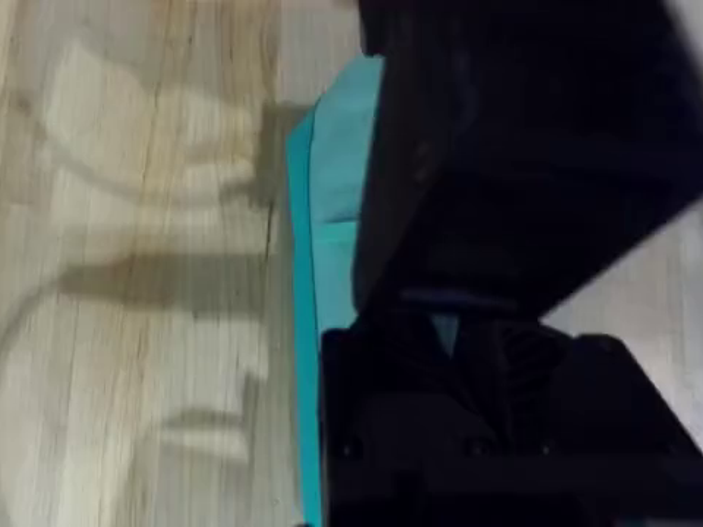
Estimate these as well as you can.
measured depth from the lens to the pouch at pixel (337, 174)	23.6 centimeters
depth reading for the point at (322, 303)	23.1 centimeters
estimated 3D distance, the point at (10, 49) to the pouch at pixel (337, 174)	18.8 centimeters
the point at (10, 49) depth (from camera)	26.6 centimeters
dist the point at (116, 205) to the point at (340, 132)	12.1 centimeters
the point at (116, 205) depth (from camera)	26.4 centimeters
